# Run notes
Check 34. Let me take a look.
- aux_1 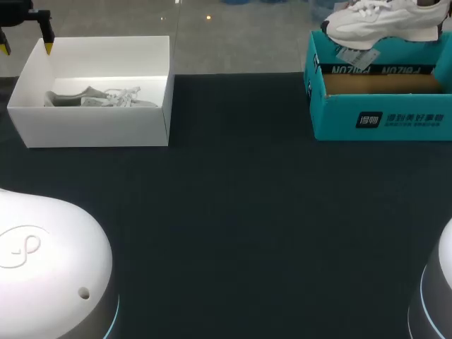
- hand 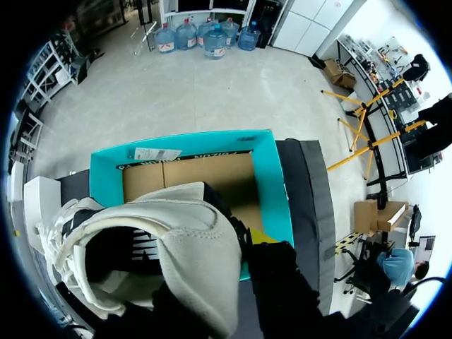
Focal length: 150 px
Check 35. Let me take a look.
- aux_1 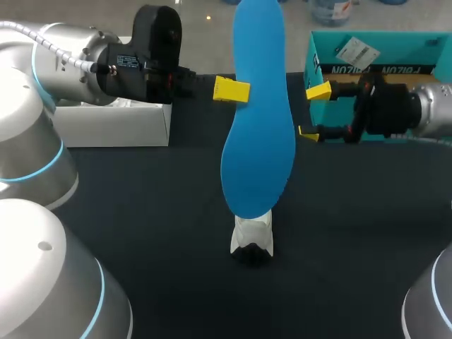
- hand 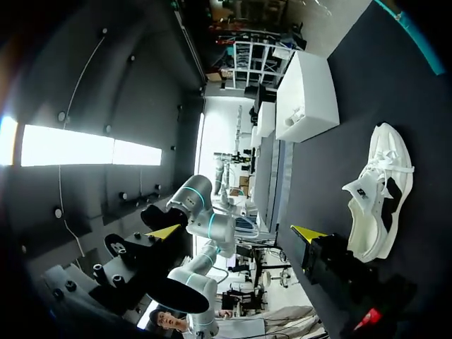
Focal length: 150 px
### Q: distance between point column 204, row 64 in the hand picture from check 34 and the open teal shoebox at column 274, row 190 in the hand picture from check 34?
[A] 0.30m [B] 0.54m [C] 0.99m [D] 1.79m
[D]

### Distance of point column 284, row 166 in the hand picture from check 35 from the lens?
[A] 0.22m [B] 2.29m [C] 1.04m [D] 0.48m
[C]

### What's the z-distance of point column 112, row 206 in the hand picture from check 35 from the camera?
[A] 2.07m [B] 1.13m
[A]

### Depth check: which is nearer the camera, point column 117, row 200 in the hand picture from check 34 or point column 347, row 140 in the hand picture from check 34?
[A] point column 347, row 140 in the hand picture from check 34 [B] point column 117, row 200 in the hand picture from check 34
[B]

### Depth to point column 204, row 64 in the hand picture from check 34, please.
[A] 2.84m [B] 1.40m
[B]

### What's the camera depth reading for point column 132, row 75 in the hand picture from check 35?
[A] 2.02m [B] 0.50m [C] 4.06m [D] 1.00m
[A]

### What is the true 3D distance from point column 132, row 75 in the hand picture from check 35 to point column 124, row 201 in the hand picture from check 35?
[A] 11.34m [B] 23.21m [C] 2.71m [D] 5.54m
[C]

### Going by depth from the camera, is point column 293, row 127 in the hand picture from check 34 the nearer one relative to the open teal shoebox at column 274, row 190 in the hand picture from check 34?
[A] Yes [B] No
[B]

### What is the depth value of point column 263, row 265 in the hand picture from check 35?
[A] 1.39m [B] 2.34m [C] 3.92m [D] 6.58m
[C]

